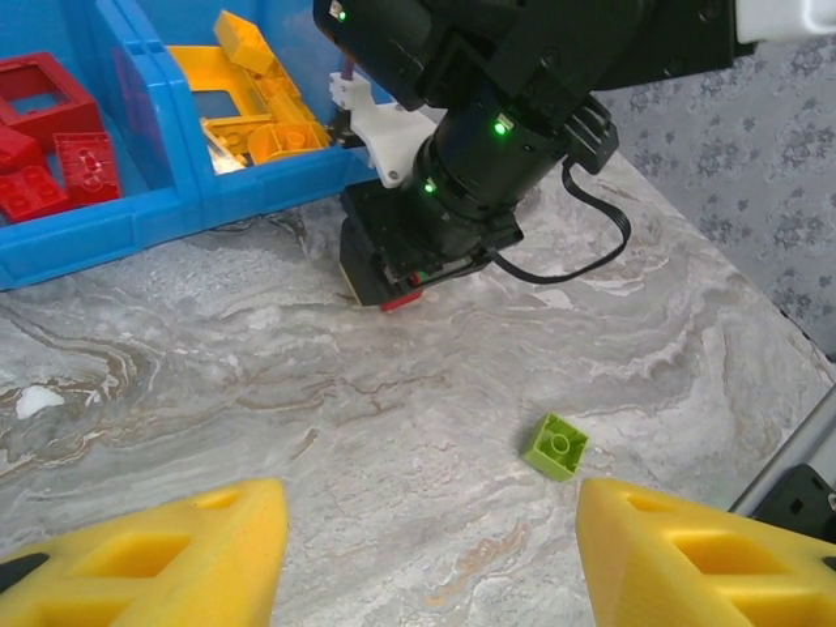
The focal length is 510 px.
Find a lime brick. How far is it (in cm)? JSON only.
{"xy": [557, 446], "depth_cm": 34.2}
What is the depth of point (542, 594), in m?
0.30
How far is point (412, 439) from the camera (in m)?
0.33
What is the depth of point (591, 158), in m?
0.22
